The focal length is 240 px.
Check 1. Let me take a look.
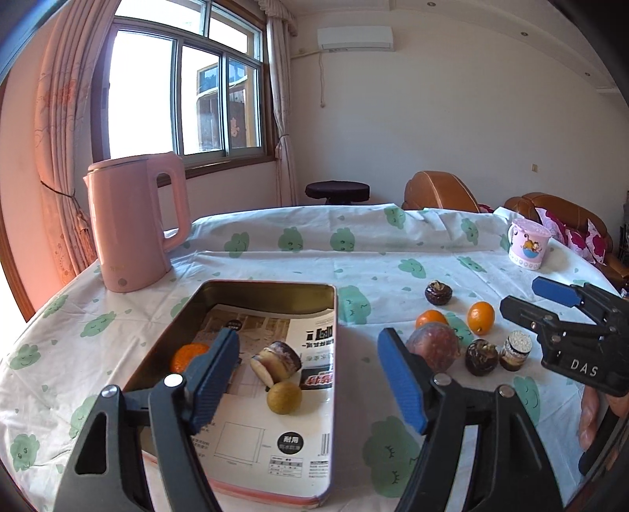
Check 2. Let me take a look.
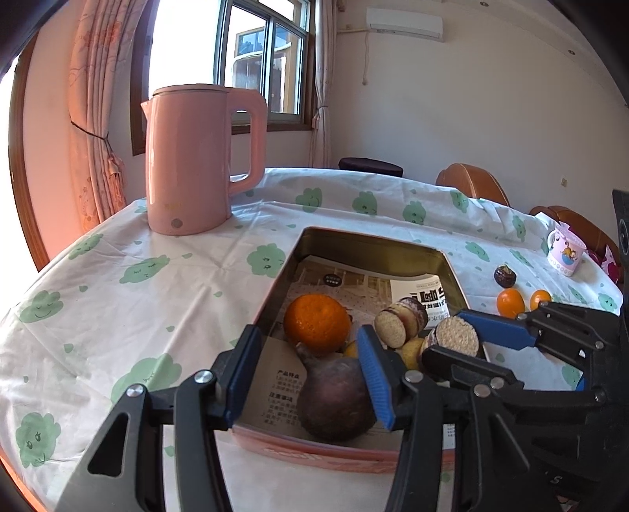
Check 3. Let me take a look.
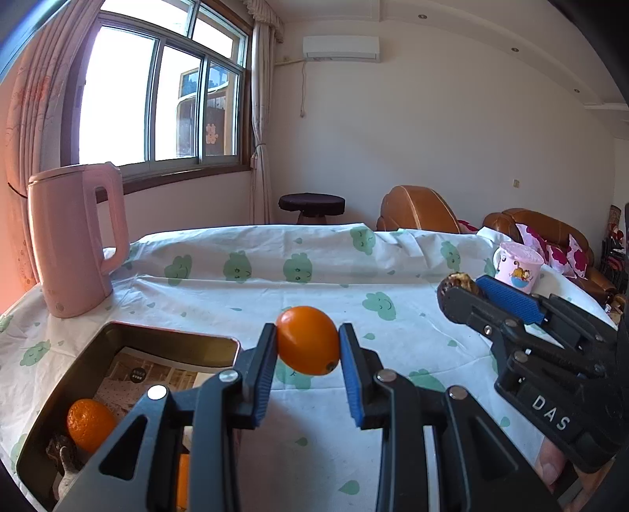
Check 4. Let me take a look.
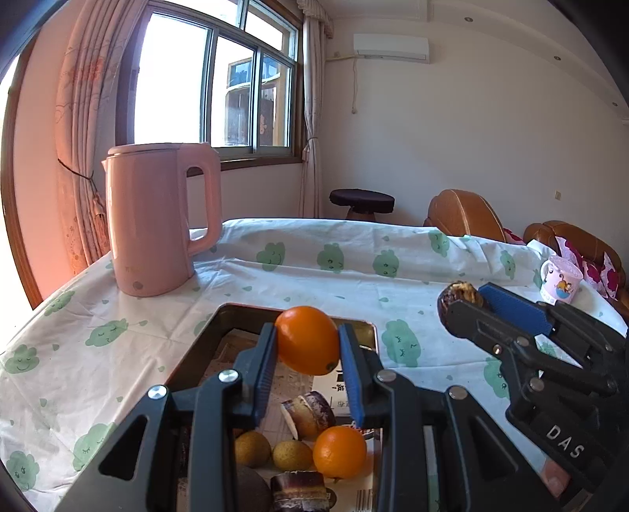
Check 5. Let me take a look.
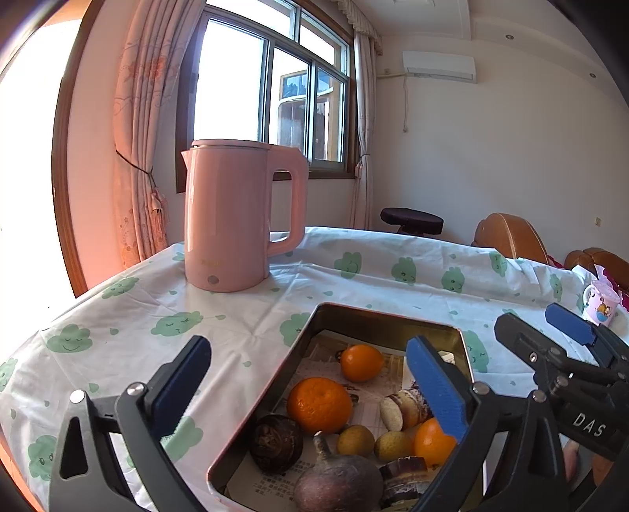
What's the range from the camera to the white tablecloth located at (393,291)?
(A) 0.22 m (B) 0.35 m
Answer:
B
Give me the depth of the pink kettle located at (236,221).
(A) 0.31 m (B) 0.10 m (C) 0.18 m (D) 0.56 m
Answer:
A
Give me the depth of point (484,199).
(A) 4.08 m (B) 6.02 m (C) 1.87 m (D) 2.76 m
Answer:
C
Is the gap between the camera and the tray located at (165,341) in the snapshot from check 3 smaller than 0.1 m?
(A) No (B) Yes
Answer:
A
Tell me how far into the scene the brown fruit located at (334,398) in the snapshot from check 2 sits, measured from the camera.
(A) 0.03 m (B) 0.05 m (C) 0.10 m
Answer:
C
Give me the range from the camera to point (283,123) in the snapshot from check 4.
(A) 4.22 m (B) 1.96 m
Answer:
B
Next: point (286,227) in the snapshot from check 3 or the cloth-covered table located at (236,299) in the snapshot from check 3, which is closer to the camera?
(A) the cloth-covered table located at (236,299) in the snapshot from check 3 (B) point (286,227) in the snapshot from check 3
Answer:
A
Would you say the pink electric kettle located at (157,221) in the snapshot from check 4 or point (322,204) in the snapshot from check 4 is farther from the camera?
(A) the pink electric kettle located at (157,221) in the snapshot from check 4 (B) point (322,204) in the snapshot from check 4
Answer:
B
